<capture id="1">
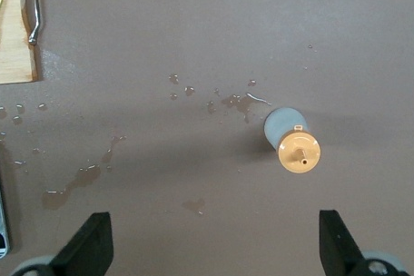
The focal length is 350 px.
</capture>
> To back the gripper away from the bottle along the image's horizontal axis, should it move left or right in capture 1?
left
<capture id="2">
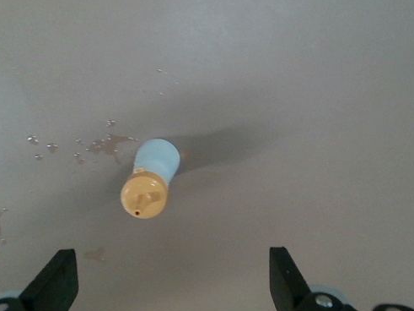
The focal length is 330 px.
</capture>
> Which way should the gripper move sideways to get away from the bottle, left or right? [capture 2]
right
